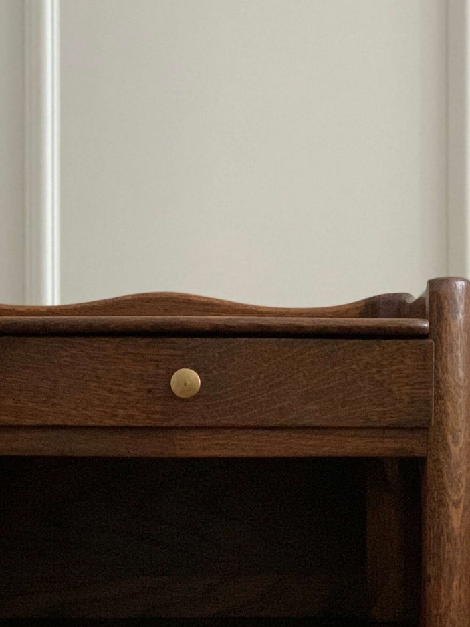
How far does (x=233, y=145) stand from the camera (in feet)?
4.74

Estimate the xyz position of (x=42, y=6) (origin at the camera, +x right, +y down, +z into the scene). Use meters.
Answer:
(-0.24, -0.38, 1.43)

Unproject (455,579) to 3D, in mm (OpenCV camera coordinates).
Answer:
(169, 204, 863)

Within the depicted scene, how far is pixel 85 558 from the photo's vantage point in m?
1.09

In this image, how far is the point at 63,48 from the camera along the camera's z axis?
1.44m

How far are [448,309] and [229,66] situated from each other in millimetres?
672

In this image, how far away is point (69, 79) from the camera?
1435mm

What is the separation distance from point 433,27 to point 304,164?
0.24 meters

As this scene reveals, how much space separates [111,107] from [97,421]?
2.26 feet

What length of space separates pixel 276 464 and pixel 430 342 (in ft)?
0.98

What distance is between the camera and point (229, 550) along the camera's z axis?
1.11 m

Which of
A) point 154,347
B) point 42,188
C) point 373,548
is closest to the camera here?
point 154,347

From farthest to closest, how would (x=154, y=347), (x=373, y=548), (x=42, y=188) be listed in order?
(x=42, y=188) → (x=373, y=548) → (x=154, y=347)

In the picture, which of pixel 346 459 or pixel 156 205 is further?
pixel 156 205

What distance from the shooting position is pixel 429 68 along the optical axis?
147 cm

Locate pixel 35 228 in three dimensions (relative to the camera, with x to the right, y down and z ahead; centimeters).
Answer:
(-25, -11, 140)

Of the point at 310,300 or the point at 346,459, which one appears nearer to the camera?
the point at 346,459

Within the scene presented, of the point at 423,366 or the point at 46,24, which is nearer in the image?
the point at 423,366

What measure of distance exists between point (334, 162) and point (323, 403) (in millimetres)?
644

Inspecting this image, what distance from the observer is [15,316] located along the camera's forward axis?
3.29 feet

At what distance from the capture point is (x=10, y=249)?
4.60 ft

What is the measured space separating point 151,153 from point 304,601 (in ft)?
2.00

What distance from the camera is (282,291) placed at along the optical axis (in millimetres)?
1427
